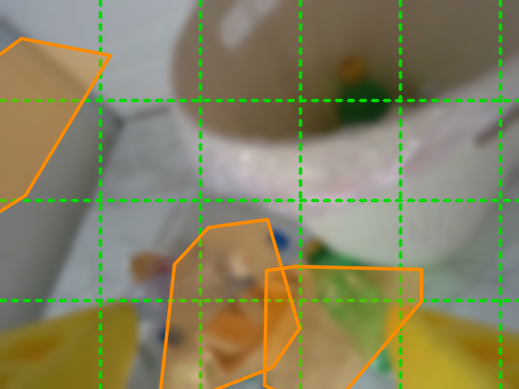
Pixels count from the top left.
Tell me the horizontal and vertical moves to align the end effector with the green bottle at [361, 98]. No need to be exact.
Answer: right 114 millimetres and up 23 millimetres
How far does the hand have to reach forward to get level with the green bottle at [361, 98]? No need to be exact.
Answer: ~313 millimetres
